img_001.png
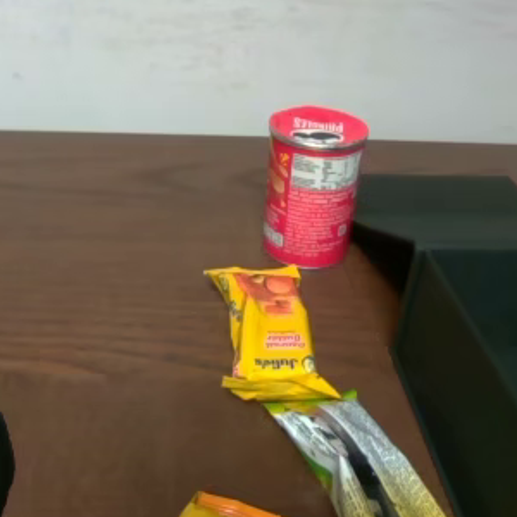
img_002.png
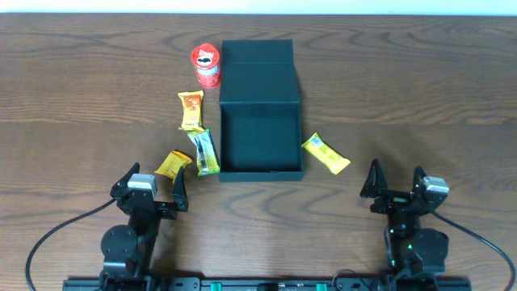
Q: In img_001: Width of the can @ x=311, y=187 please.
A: 2.5 inches
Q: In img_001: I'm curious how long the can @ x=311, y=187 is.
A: 4.7 inches
